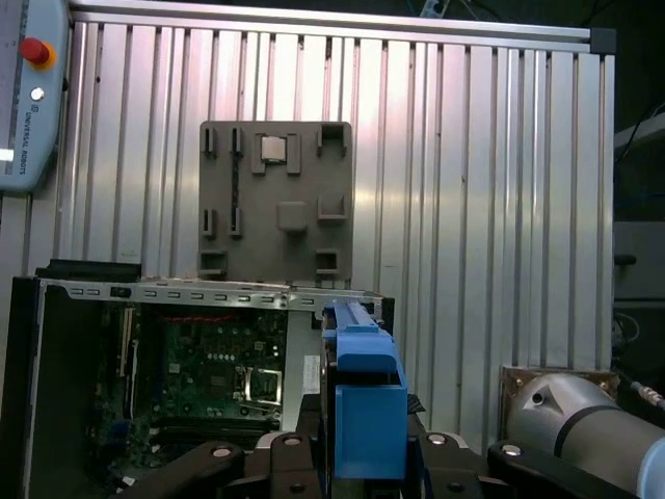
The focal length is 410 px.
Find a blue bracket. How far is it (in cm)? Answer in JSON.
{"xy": [370, 410], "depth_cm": 11.9}
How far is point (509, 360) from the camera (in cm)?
57.2
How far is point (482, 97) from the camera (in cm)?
58.8
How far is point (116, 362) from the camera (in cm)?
52.6
